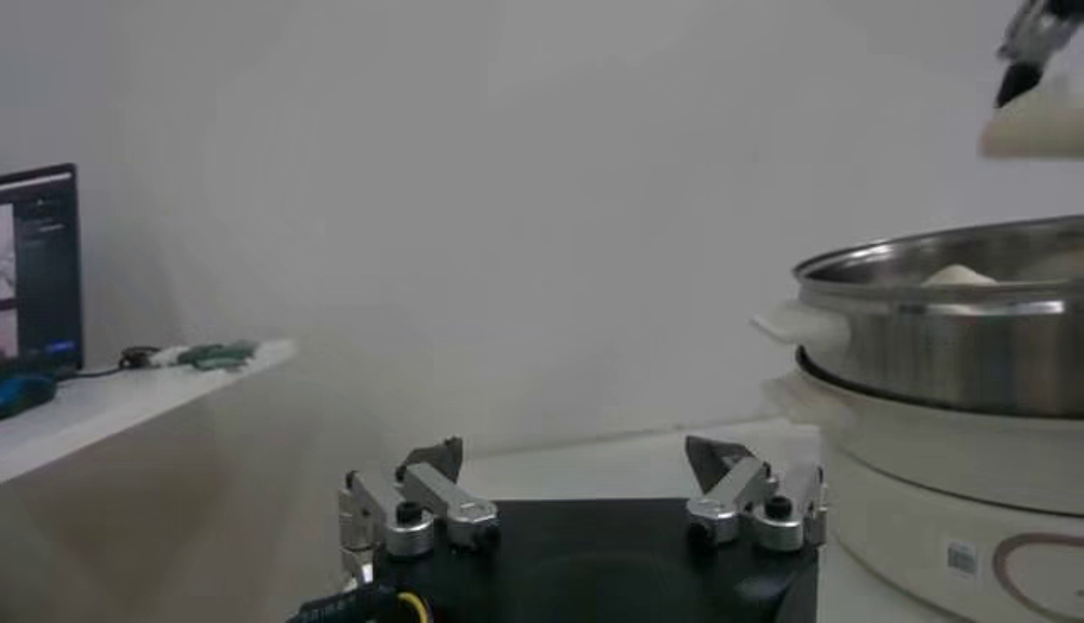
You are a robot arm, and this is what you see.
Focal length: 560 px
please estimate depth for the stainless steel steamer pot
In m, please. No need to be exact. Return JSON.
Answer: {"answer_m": 0.35}
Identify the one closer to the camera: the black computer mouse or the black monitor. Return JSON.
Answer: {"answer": "black computer mouse"}
